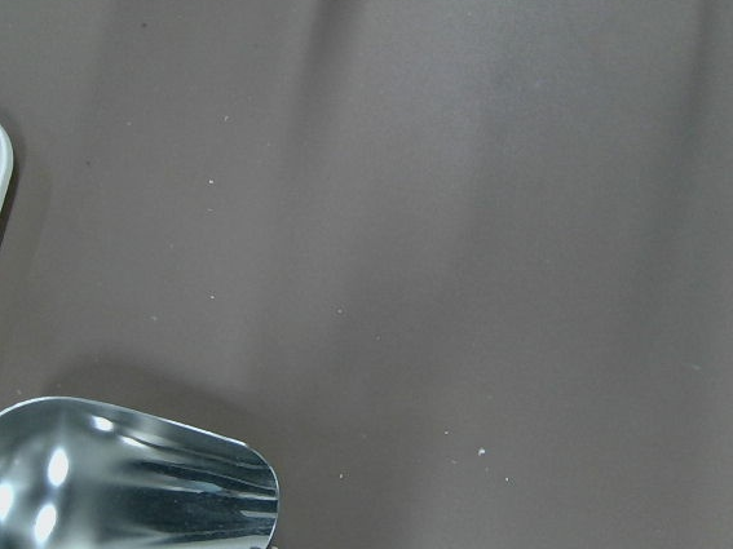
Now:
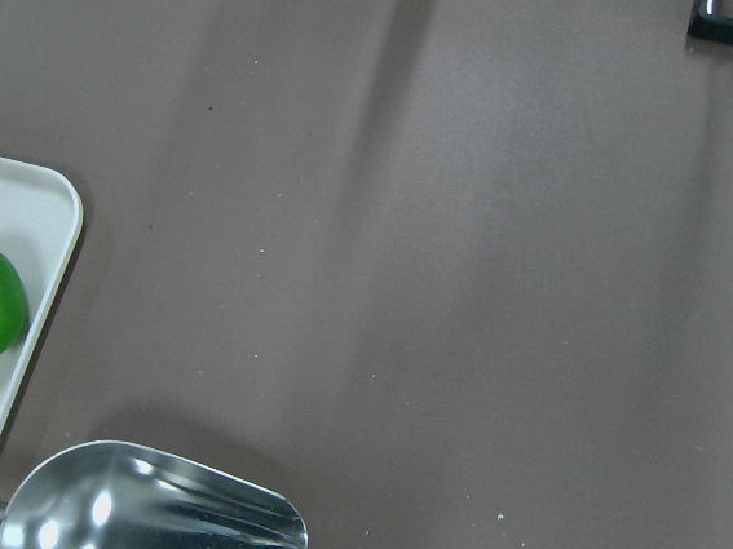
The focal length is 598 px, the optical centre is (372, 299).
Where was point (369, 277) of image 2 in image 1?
[329, 203]
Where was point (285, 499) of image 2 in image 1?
[250, 448]
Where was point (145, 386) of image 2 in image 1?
[96, 337]
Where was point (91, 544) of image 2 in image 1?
[50, 505]
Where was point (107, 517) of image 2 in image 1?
[65, 476]
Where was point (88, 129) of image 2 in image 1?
[12, 58]
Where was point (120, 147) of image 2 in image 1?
[48, 76]
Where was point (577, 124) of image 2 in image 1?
[555, 14]
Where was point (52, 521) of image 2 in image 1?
[4, 483]
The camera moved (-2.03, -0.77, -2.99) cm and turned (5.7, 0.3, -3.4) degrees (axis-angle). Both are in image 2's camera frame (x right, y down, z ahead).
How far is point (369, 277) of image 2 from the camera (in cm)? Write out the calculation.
In image 1: (329, 203)
Lens distortion: small
With the camera's turn undone = (329, 203) rotated by (-5.7, -0.3, 3.4) degrees = (330, 261)
Shift in x = 330 - 369 = -39 px
Pixels from centre = 330 - 372 = -42 px
Depth = (focal length · move right - pixels from centre · move ahead) / shift = (598 · (-2.03) - (-42) · (-2.99)) / (-39) = (-1213.94 - 125.58) / (-39) = -1339.52 / (-39) = 34.3 cm
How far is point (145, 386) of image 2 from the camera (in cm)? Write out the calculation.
In image 1: (96, 337)
Lens distortion: small
With the camera's turn undone = (96, 337) rotated by (-5.7, -0.3, 3.4) degrees = (86, 381)
Shift in x = 86 - 145 = -59 px
Pixels from centre = 86 - 372 = -286 px
Depth = (focal length · move right - pixels from centre · move ahead) / shift = (598 · (-2.03) - (-286) · (-2.99)) / (-59) = (-1213.94 - 855.14) / (-59) = -2069.08 / (-59) = 35.1 cm
